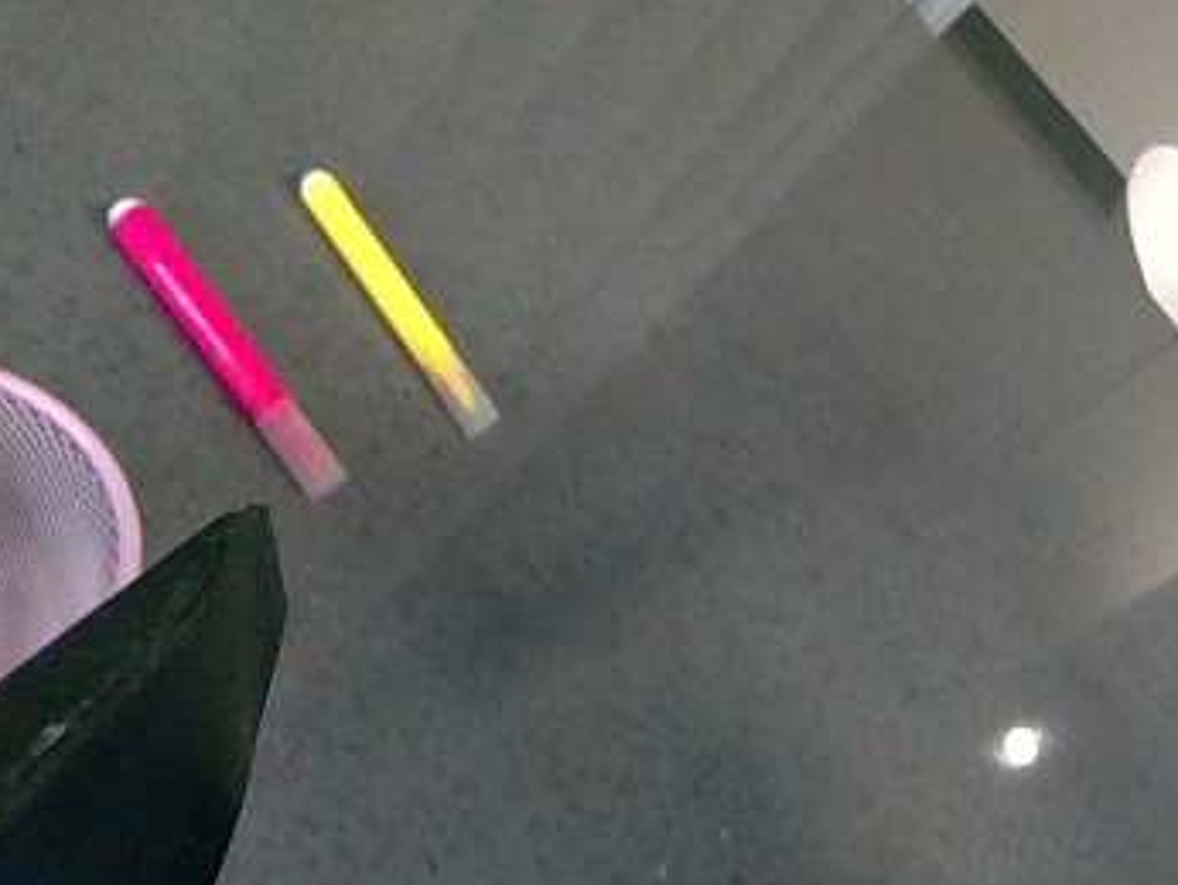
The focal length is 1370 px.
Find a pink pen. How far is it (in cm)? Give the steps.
Pixel: (134, 227)
Edge pixels: (118, 202), (330, 487)
Span in the image = √((330 - 118)² + (487 - 202)²) = 355 px
Actual span ≈ 12.8 cm
Distance = focal length · actual span / span in the image = 1370 · 12.8 / 355 = 49.4 cm
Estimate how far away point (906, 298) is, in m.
0.857
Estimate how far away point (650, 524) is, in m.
0.567
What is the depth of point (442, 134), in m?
0.651
